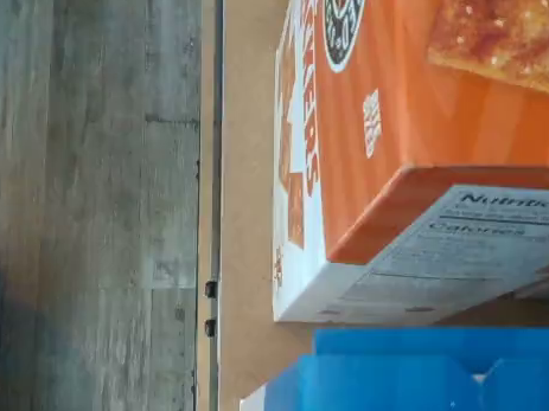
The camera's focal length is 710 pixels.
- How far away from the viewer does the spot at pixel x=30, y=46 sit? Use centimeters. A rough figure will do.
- Roughly 112 cm.
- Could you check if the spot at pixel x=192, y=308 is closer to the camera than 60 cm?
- No.
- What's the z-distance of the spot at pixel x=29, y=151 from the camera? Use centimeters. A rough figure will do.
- 107 cm or so.
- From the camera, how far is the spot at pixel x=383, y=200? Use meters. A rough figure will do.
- Roughly 0.15 m from the viewpoint.
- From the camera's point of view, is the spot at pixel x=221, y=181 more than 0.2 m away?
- Yes.
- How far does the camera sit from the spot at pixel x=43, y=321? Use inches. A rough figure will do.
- 40 in or so.
